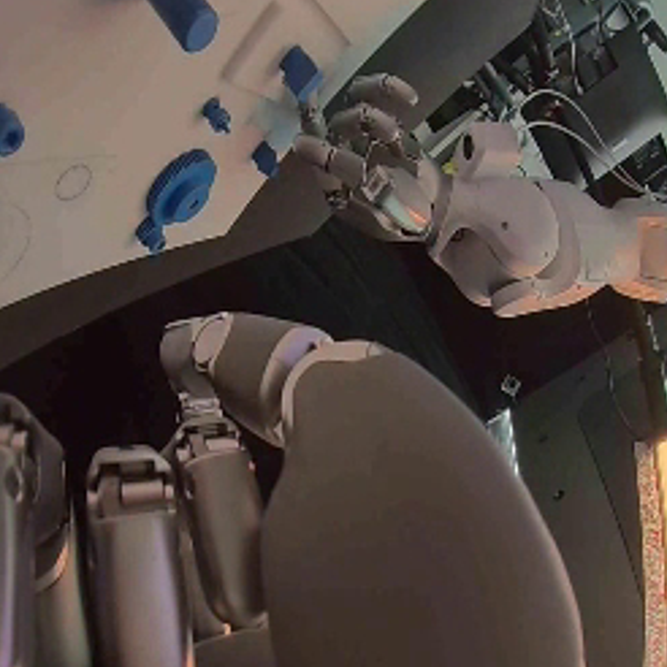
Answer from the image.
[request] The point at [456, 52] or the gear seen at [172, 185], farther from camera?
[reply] Probably the point at [456, 52].
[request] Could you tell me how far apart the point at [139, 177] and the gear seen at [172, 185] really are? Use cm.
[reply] It's about 2.6 cm.
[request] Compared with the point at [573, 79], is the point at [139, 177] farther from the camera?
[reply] no
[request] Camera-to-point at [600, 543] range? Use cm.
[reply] Somewhere near 138.8 cm.
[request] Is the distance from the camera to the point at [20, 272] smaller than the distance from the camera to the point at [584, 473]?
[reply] yes
